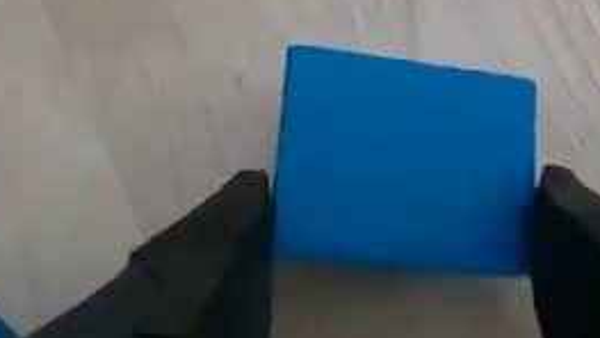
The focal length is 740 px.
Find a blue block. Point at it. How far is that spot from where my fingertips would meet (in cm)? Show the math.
Where the fingertips would meet: pixel (409, 200), depth ≈ 10.9 cm
Blue block: pixel (407, 140), depth ≈ 10.4 cm
Ahead = object depth − fingertip depth = 10.4 − 10.9 = -0.5 cm
Right of the fingertips ≈ -0.1 cm
Down from the fingertips ≈ -0.9 cm
Distance = √(ahead² + right² + down²) = √((-0.5)² + (-0.1)² + (-0.9)²) = 1.0 cm
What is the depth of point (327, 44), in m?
0.129
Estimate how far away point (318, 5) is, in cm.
13.0
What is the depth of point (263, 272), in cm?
9.2
